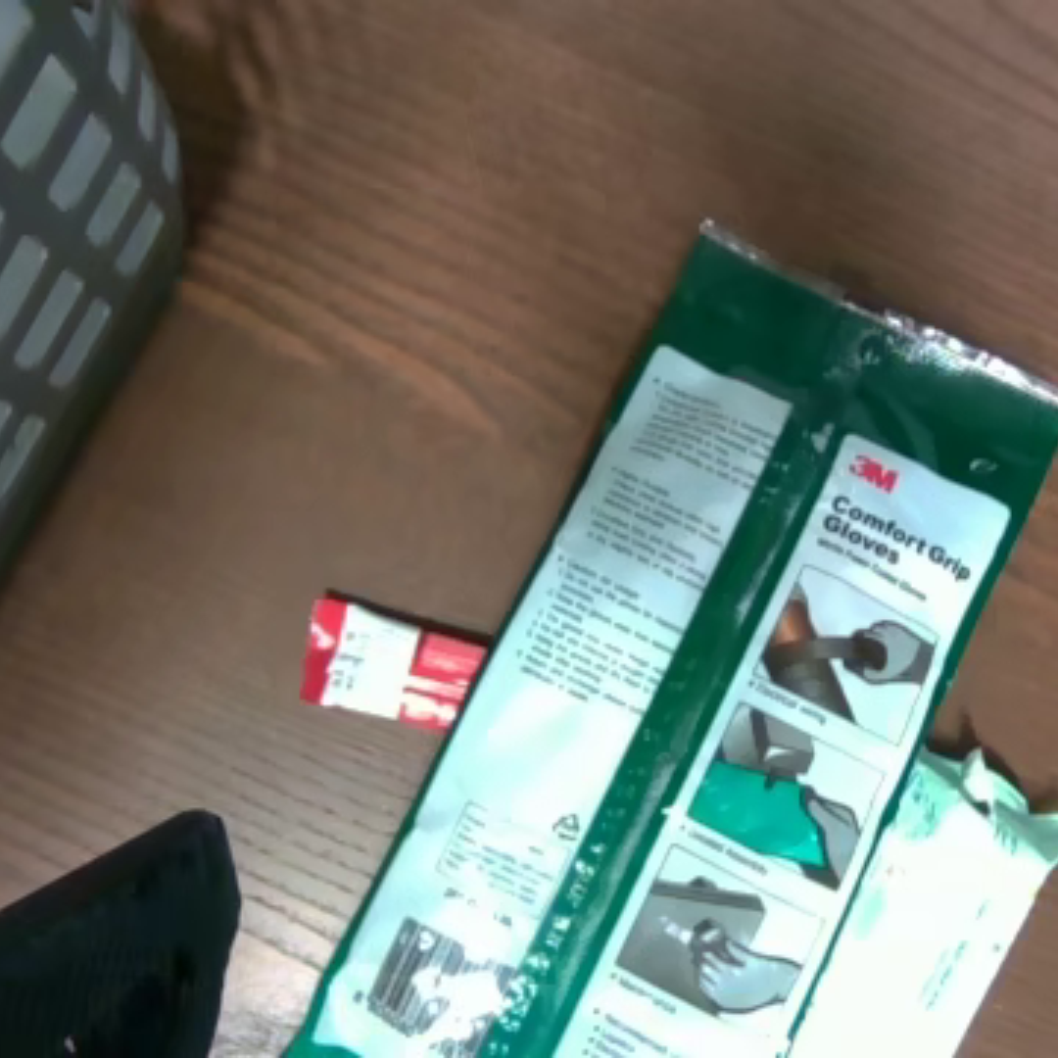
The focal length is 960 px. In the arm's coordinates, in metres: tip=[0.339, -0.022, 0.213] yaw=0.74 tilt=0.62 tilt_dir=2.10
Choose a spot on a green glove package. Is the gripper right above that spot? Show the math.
Green glove package: at (603, 915)
Spot straight below the gripper: (558, 739)
Offset right in the picture ≈ 0.015 m
Offset up in the picture ≈ -0.052 m
Picture right, in the arm's axes = (cos(yaw), sin(yaw)) = (cos(0.74), sin(0.74)) = (0.738, 0.674)
Picture up, in the arm's axes = (-sin(yaw), cos(yaw)) = (-0.674, 0.738)
Move = offset right * picture right + offset up * picture up = 0.015 * (0.738, 0.674) + (-0.052) * (-0.674, 0.738) = (0.046, -0.028) m
New position = tip + move = (0.339, -0.022) + (0.046, -0.028) = (0.385, -0.050) m
Distance to move = sqrt(0.046^2 + (-0.028)^2) = 0.054 m
Lined up (within 0.02 m)? 0.054 >= 0.02, so no
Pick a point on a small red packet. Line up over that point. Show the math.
Small red packet: at (389, 665)
Spot straight below the gripper: (558, 739)
Offset right in the picture ≈ -0.053 m
Offset up in the picture ≈ 0.022 m
Picture right, in the arm's axes = (cos(yaw), sin(yaw)) = (cos(0.74), sin(0.74)) = (0.738, 0.674)
Picture up, in the arm's axes = (-sin(yaw), cos(yaw)) = (-0.674, 0.738)
Move = offset right * picture right + offset up * picture up = -0.053 * (0.738, 0.674) + 0.022 * (-0.674, 0.738) = (-0.054, -0.019) m
New position = tip + move = (0.339, -0.022) + (-0.054, -0.019) = (0.285, -0.041) m
Distance to move = sqrt((-0.054)^2 + (-0.019)^2) = 0.057 m
Lined up to begin with (within 0.02 m)? 0.057 >= 0.02, so no
